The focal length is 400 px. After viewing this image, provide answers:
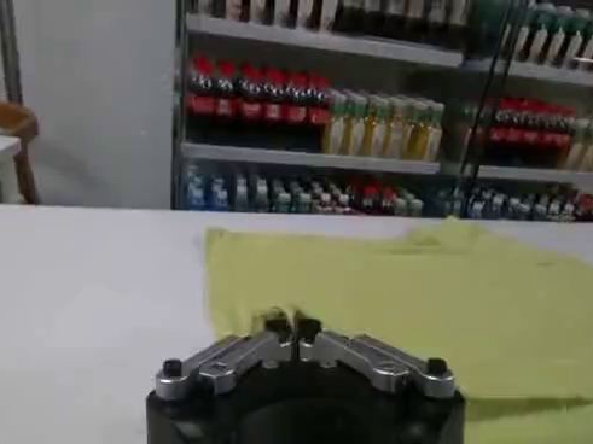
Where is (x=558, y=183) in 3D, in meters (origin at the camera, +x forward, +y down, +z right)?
(1.868, -0.170, 1.172)

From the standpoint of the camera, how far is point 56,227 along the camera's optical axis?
43.4 centimetres

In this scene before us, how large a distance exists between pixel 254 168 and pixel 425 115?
0.624 meters

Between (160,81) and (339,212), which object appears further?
(160,81)

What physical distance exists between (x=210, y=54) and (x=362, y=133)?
1.993 feet

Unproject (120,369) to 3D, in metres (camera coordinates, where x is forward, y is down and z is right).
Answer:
(0.257, 0.099, -0.118)

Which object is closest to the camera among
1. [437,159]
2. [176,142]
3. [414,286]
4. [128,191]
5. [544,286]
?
[414,286]

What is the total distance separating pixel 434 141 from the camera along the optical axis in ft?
4.696

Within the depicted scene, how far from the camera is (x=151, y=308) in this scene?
0.325 meters

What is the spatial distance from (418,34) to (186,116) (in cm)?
79.4

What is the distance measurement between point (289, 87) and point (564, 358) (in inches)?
42.28

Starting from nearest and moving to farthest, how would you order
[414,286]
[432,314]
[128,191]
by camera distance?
[432,314]
[414,286]
[128,191]

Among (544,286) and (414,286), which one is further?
(544,286)

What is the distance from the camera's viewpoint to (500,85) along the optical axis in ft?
4.237

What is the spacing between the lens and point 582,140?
1614 millimetres

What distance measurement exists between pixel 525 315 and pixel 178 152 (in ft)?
3.066

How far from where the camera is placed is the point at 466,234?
0.589m

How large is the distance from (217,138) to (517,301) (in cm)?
100.2

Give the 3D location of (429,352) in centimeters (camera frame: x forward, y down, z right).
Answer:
(32.3, 10.4, 10.5)

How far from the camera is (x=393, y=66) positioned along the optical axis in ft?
5.392

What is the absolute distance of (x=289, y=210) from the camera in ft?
4.529

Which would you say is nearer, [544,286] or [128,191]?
[544,286]

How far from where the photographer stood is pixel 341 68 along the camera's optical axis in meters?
1.587
